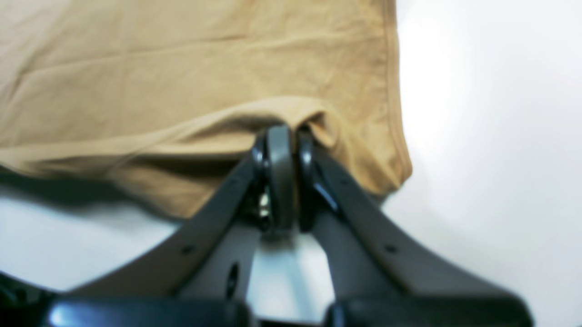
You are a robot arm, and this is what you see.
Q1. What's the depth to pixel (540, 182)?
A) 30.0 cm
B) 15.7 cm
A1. B

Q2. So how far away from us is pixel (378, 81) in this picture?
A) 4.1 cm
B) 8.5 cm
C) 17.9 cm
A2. C

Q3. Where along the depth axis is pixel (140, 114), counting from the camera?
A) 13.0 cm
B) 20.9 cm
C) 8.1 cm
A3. B

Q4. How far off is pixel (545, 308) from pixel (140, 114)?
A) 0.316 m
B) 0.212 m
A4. A

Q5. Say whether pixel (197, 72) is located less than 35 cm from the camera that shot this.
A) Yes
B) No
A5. A

